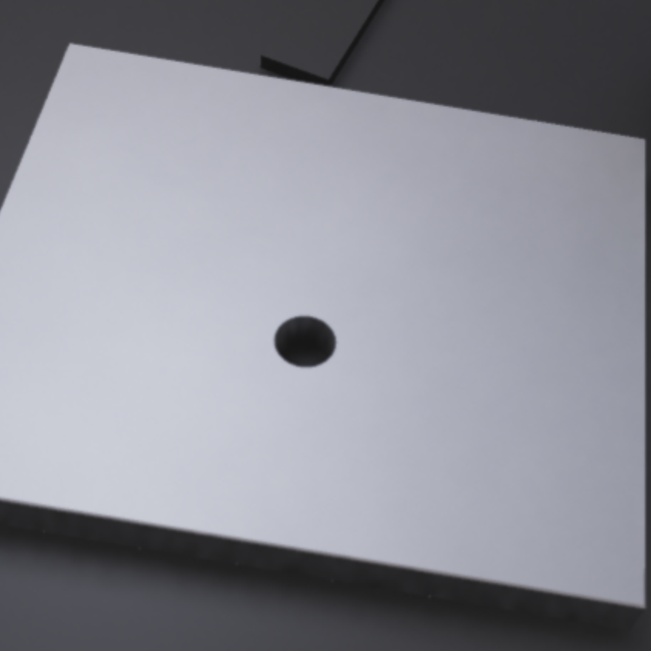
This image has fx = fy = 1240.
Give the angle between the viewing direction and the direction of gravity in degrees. 35°
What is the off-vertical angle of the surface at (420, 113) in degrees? 90°
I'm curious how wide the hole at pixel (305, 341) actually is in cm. 1.7 cm
